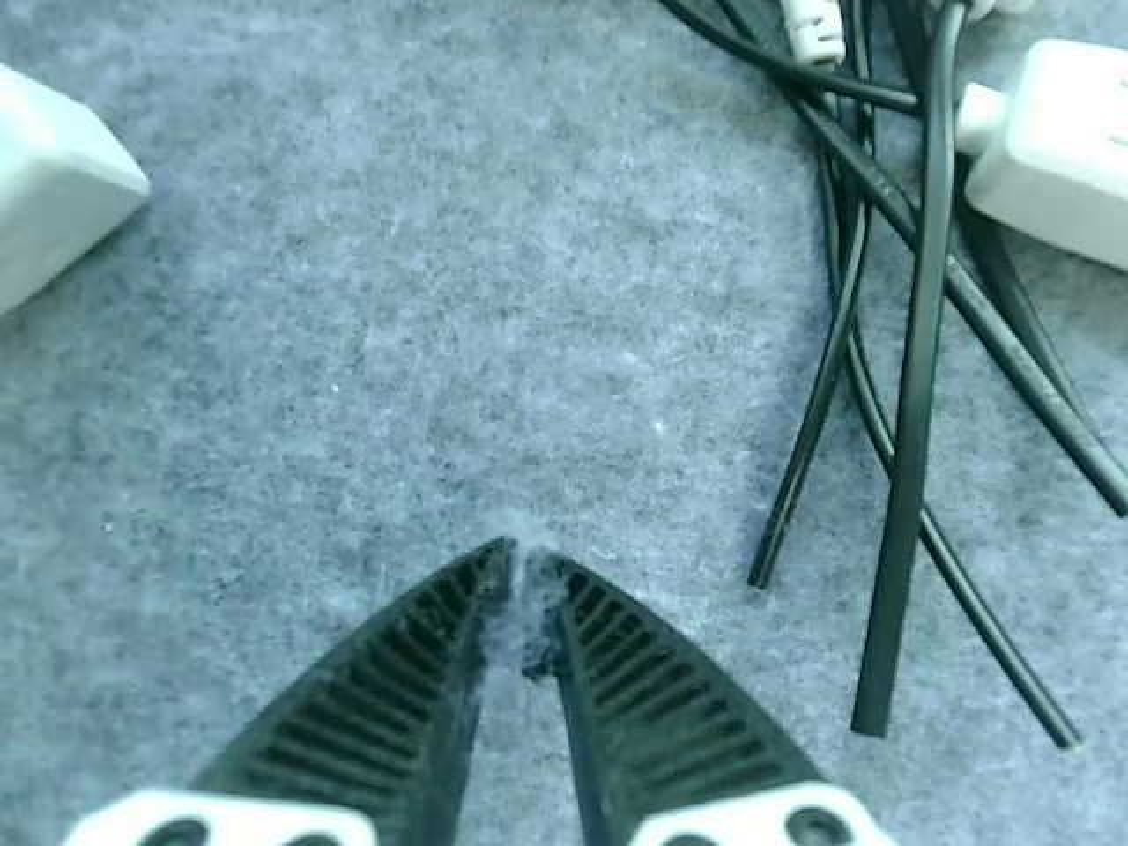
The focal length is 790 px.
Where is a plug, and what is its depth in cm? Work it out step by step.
Location: (1044, 140)
Opposite edges: (1041, 43), (1041, 238)
Span in the image = 238 - 43 = 195 px
Real span ≈ 3.4 cm
Distance = focal length * real span / span in the image = 790 * 3.4 / 195 = 13.8 cm
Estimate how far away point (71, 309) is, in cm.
15.3
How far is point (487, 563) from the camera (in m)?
0.12
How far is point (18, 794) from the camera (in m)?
0.14
